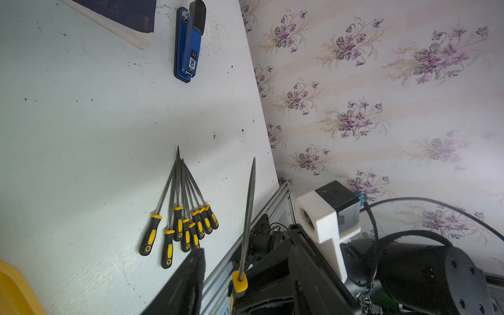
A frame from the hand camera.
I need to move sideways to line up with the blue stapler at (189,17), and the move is 0.123 m to the left.
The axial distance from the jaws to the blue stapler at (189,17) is 0.390 m.
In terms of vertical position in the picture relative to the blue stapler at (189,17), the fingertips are further down.
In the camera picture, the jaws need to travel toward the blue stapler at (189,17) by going up.
